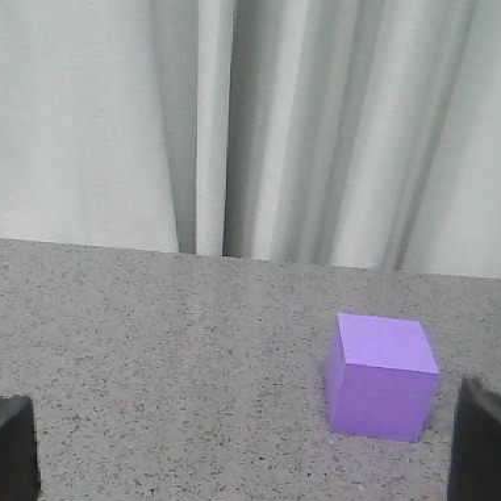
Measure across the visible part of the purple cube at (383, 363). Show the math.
Physical size ≈ 8.4 cm
Edge pixels: (375, 437), (389, 318)
Size in pixels = √((389 - 375)² + (437 - 318)²) = 120 px
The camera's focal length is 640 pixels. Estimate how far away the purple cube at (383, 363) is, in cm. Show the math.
Distance from the camera = focal length × physical size / size in pixels = 640 × 8.4 / 120 = 44.8 cm
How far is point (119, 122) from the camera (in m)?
0.586
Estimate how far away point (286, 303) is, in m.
0.584
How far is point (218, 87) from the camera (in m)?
0.573
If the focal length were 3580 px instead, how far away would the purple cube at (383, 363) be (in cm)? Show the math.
Distance from the camera = focal length × physical size / size in pixels = 3580 × 8.4 / 120 = 250.6 cm
